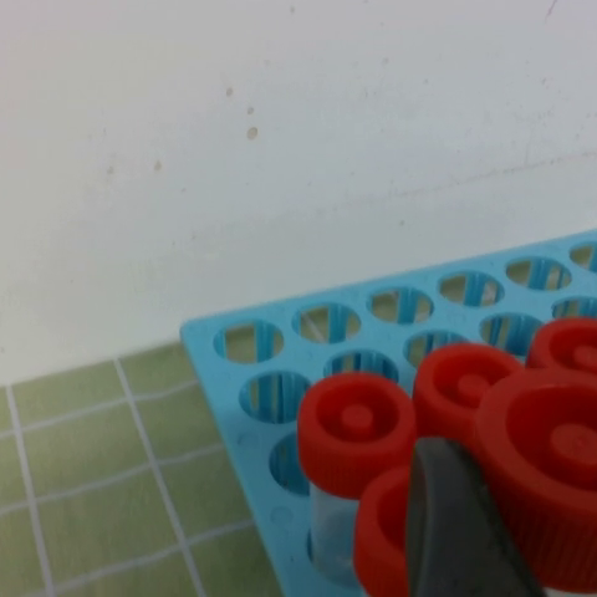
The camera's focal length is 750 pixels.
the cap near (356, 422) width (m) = 0.028
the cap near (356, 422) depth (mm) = 186
